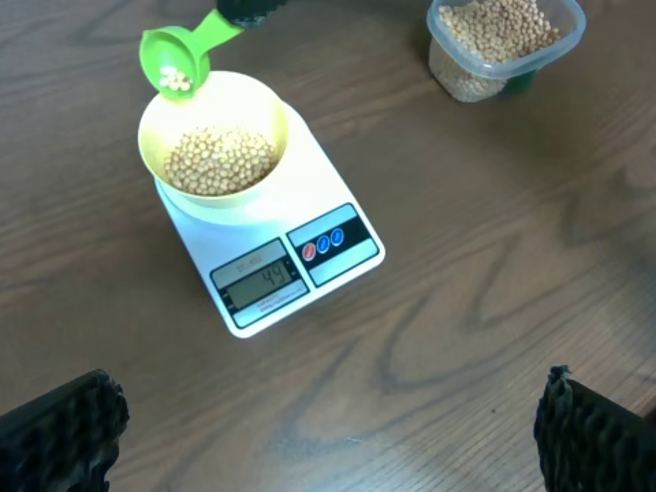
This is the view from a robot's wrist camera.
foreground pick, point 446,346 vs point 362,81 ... Point 446,346.
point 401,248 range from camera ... 16.3 inches.
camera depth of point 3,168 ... 16.2 inches.
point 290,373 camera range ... 14.3 inches.
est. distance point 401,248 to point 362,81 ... 7.8 inches.
